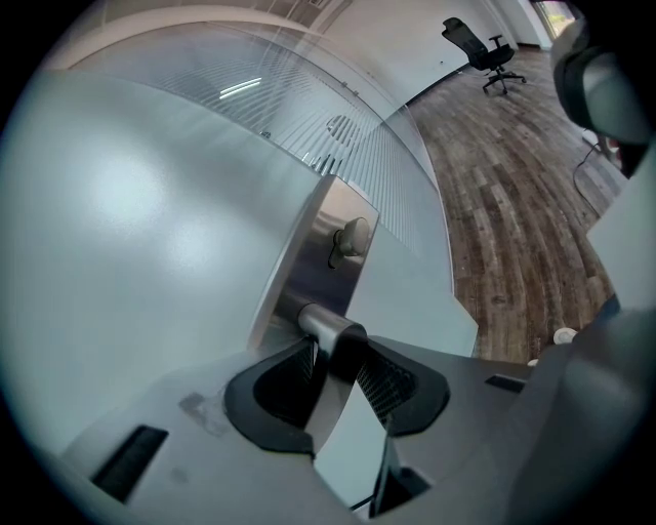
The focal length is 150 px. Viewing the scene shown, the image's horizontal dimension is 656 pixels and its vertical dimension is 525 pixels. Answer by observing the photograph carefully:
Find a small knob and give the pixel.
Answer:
(354, 239)

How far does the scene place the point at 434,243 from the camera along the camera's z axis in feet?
2.50

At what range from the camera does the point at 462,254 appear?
84.5 cm

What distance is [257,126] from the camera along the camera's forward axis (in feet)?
0.93

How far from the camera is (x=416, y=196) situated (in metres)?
0.77

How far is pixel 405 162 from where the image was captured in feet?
2.69

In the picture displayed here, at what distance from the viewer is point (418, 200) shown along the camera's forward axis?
0.77m

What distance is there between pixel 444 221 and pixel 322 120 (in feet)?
3.58

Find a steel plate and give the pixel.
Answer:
[313,257]

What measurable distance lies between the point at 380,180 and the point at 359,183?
157 mm

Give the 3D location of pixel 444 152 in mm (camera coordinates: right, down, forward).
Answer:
(1264, -1202, 1284)

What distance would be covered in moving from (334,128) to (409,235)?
0.51 m

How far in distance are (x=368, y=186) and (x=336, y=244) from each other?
18.35 inches

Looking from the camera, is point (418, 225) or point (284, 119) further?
point (418, 225)

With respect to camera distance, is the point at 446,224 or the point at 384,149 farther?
the point at 446,224

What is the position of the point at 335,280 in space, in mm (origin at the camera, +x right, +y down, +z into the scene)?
(4, 15, 114)

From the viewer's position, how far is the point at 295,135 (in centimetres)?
34.9

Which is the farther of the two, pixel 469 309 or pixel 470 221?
pixel 470 221

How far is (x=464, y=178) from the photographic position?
39.55 inches
